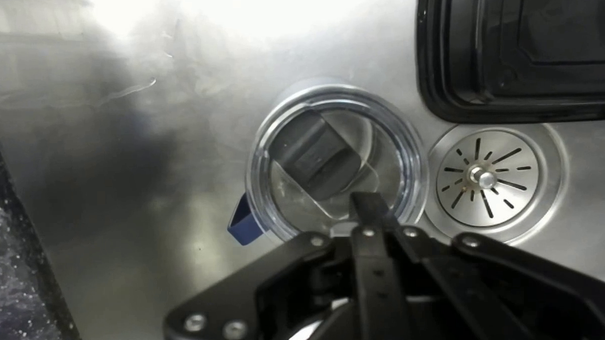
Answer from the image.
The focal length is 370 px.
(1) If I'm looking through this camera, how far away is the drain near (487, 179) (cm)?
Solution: about 30.4 cm
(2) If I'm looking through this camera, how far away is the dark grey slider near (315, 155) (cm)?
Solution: about 18.6 cm
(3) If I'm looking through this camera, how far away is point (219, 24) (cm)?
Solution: about 26.9 cm
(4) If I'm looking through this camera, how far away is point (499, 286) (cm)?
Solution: about 11.1 cm
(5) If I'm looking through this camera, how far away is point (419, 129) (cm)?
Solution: about 29.2 cm
